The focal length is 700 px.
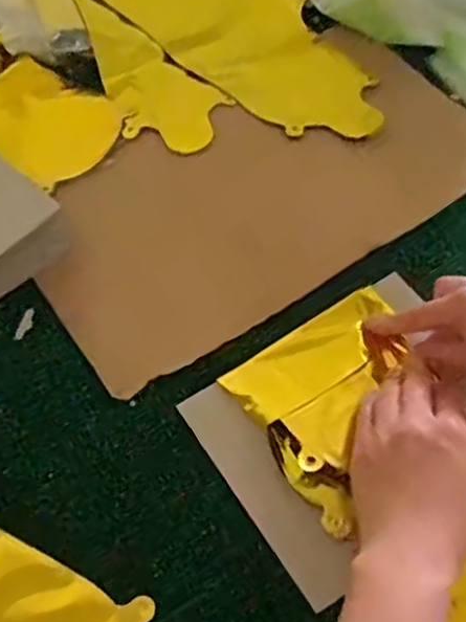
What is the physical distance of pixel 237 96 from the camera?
0.629 m

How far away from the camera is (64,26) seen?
0.684 metres

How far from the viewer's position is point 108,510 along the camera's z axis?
1.454 feet

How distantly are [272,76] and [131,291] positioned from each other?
251 millimetres

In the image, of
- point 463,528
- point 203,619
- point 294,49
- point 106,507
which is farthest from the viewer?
point 294,49

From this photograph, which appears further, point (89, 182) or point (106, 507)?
point (89, 182)

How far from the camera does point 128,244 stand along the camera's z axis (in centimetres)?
56.1

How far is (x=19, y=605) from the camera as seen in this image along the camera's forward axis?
41.4 cm

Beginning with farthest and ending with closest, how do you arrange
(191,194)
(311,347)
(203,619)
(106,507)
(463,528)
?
(191,194) → (311,347) → (106,507) → (203,619) → (463,528)

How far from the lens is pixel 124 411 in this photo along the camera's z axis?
0.480m

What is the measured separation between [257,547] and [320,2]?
1.660ft

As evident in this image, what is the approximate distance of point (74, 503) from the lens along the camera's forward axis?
0.448 m

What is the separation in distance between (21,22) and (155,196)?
10.42 inches

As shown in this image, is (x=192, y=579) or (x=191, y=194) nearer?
(x=192, y=579)

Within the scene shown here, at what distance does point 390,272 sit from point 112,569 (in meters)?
0.290

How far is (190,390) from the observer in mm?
486

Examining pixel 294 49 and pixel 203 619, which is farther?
pixel 294 49

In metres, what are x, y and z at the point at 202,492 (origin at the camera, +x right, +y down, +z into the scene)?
(-0.019, 0.116, 0.442)

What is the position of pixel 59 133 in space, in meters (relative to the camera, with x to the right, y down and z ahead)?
(-0.155, -0.158, 0.636)

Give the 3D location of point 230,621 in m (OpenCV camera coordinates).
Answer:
(-0.001, 0.181, 0.401)

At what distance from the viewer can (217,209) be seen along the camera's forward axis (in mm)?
573

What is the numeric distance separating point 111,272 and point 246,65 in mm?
253

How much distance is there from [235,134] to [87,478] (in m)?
0.317
